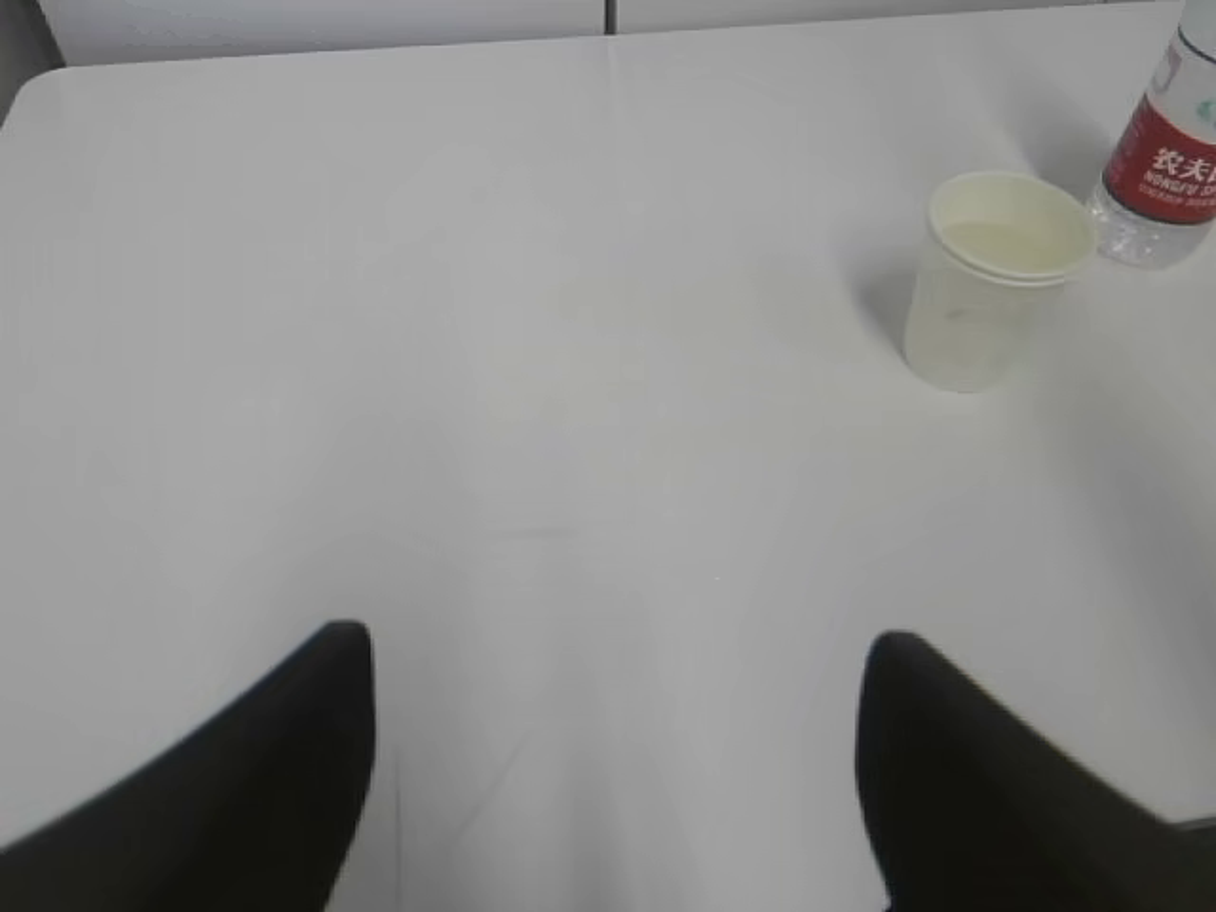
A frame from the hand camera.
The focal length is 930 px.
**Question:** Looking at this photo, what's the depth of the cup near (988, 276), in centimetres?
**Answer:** 39.6 cm

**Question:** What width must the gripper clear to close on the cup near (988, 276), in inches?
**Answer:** 2.3 in

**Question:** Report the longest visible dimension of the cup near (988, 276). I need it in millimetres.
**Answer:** 101 mm

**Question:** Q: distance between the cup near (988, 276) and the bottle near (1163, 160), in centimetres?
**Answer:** 14.5 cm

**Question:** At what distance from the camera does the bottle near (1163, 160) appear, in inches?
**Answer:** 18.1 in

